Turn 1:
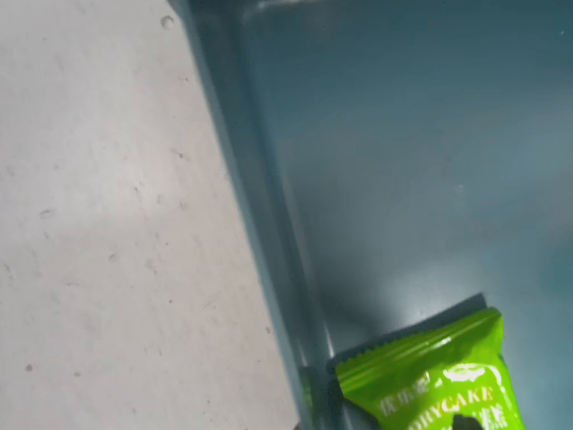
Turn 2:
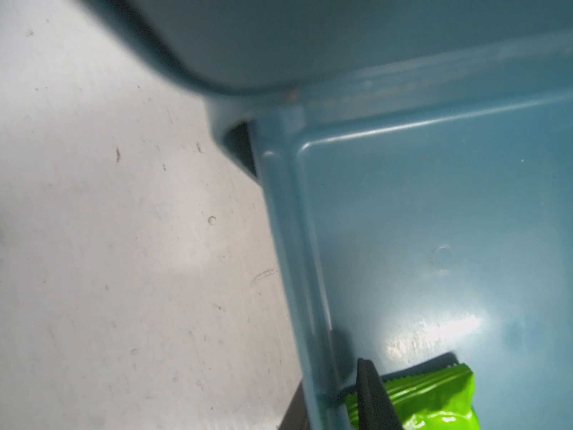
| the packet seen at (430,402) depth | 9.2 cm |
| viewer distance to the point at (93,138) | 11.9 cm |
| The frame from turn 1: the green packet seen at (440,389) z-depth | 11.2 cm |
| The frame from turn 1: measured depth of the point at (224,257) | 12.2 cm |
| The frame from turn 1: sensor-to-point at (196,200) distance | 12.2 cm |
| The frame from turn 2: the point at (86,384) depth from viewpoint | 11.3 cm |
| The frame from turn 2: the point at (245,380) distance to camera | 10.7 cm |
